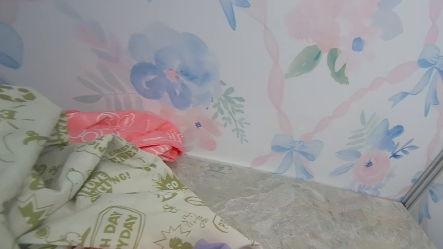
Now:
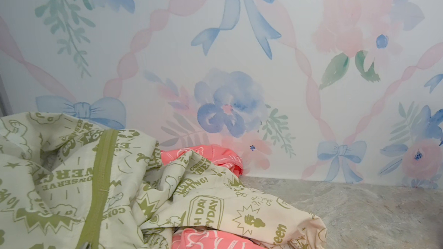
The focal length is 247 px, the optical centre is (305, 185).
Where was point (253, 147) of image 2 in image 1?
[198, 125]
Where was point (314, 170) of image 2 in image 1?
[266, 161]
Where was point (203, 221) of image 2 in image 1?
[113, 244]
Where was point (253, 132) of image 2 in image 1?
[200, 108]
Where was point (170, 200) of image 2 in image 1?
[71, 203]
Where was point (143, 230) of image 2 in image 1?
[23, 245]
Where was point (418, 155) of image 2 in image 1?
[369, 163]
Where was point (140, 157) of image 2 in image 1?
[30, 138]
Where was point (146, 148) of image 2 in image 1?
[43, 122]
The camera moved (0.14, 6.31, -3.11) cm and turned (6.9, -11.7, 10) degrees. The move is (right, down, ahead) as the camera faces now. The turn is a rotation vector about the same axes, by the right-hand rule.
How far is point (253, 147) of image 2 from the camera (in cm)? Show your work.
Match in image 1: (198, 125)
Lens distortion: small
Without the rotation = (198, 125) rotated by (-6.9, 11.7, -10) degrees = (249, 172)
Shift in y = 172 - 147 = 25 px
Pixels from centre = 172 - 185 = -13 px
Depth = (focal length * move down - pixels from centre * move ahead) / shift = (247 * 6.31 - (-13) * (-3.11)) / 25 = (1558.57 - 40.43) / 25 = 1518.14 / 25 = 60.7 cm
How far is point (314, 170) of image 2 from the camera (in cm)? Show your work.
Match in image 1: (266, 161)
Lens distortion: small
Without the rotation = (266, 161) rotated by (-6.9, 11.7, -10) degrees = (316, 194)
Shift in y = 194 - 170 = 24 px
Pixels from centre = 194 - 185 = 9 px
Depth = (focal length * move down - pixels from centre * move ahead) / shift = (247 * 6.31 - 9 * (-3.11)) / 24 = (1558.57 - (-27.99)) / 24 = 1586.56 / 24 = 66.1 cm
